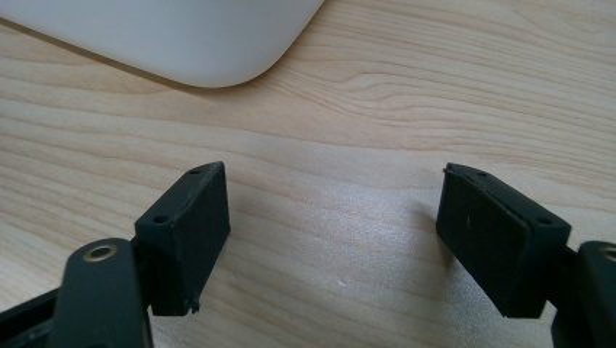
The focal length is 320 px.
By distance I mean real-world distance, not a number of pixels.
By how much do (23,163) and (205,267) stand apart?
9.4 cm

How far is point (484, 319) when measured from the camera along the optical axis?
9.2 cm

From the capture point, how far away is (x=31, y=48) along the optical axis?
0.144 metres

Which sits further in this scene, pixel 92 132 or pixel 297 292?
pixel 92 132

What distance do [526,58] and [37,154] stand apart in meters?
0.208

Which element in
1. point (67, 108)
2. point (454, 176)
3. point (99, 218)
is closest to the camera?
point (454, 176)

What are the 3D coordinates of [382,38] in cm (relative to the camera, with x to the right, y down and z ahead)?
(3.6, -6.4, 14.9)

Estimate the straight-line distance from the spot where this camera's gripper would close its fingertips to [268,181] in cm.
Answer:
2.3

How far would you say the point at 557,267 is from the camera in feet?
0.202

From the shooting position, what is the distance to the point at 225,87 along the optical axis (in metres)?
0.133

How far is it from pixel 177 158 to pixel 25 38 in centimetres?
10.7

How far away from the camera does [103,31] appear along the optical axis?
0.110 meters

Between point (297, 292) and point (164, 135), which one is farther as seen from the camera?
point (164, 135)

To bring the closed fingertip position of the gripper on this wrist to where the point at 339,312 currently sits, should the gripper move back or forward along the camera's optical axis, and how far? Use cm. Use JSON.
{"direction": "back", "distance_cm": 2.0}

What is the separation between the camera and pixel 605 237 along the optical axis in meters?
0.104

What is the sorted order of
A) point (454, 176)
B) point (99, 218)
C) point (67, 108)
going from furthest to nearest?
point (67, 108)
point (99, 218)
point (454, 176)

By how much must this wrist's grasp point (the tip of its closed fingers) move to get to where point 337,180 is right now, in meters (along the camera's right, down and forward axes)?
(0.002, -0.004, 0.000)

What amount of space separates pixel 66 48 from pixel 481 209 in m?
0.180

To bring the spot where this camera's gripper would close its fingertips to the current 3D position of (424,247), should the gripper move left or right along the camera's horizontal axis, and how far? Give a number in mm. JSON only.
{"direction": "right", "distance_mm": 29}

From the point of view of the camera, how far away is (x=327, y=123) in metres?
0.125

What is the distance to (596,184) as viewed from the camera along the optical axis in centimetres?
11.3

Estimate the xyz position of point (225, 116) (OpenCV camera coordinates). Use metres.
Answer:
(-0.032, -0.023, 0.126)

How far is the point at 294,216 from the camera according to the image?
0.349 ft

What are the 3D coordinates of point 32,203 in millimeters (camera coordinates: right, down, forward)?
(-95, 10, 108)

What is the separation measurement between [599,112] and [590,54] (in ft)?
0.116

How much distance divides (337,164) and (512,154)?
0.066 meters

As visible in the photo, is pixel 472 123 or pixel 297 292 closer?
pixel 297 292
